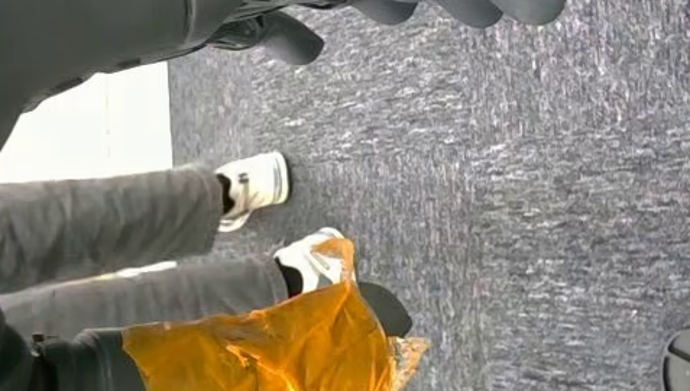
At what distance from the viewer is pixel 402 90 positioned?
0.877m

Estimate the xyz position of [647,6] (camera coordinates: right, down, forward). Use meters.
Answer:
(0.304, -0.190, 0.600)

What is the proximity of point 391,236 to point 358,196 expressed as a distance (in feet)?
0.305

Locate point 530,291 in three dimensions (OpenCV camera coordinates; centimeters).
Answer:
(22.0, 11.4, 72.5)

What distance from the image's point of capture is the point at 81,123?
4.633 ft

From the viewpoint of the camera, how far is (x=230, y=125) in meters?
1.255

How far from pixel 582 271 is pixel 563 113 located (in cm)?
17.6

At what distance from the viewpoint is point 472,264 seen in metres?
0.792

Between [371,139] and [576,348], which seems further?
[371,139]

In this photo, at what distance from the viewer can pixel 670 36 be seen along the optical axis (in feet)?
1.915

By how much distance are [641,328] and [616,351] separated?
4.0 cm

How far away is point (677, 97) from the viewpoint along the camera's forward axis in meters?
0.581

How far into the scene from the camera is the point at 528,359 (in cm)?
73.0

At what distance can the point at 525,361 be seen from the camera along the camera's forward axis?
73.5 centimetres

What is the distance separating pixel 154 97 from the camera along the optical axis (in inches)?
58.60

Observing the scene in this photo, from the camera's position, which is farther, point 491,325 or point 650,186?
point 491,325

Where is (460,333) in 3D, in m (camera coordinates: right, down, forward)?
(0.153, 0.181, 0.812)

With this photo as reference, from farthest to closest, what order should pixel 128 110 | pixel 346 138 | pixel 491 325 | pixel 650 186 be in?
pixel 128 110 > pixel 346 138 > pixel 491 325 > pixel 650 186

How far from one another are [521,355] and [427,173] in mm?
267

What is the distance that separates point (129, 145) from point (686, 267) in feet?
3.992

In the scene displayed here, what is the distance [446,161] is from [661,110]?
0.957ft

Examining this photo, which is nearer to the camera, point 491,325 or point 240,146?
point 491,325

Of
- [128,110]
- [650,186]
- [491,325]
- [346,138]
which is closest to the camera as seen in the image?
[650,186]
